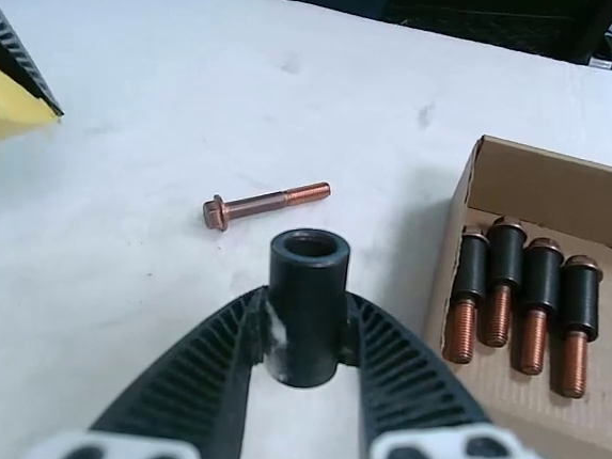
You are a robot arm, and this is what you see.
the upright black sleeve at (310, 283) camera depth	0.116m.
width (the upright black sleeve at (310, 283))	0.020m.
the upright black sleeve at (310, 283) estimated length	0.042m.
